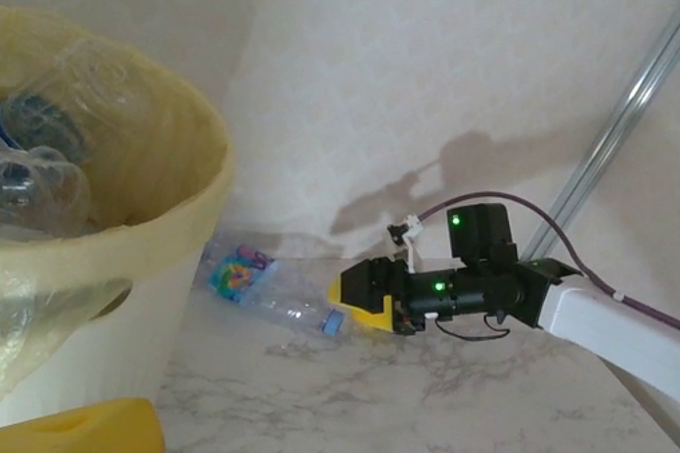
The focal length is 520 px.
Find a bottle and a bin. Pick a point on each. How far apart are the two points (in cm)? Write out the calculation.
Bottle: pixel (241, 274), depth: about 61.6 cm
Bin: pixel (110, 289), depth: about 23.8 cm
Offset across the image: about 6.8 cm
Depth offset = 61.6 - 23.8 = 37.8 cm
Total distance = sqrt(offset across the image^2 + depth offset^2) = sqrt(6.8^2 + 37.8^2) = 38.4 cm
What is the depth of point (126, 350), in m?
0.292
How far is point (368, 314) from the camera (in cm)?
66.0
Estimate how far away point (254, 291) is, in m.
0.617
